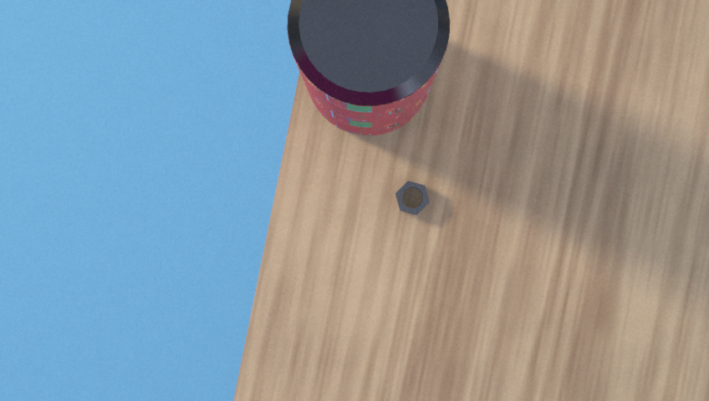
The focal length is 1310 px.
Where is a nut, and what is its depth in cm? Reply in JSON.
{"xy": [424, 197], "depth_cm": 54.7}
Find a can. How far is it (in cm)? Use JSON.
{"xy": [368, 58], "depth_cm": 42.1}
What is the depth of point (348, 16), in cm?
42.1
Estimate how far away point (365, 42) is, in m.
0.421
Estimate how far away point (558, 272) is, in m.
0.552
